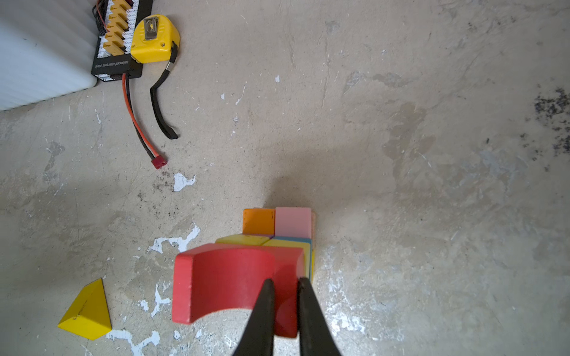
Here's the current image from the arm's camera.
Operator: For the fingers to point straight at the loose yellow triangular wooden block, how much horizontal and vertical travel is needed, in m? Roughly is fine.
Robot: 0.21 m to the left, 0.13 m down
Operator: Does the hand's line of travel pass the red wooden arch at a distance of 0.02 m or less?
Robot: nope
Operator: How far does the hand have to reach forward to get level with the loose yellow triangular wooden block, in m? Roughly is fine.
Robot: 0.07 m
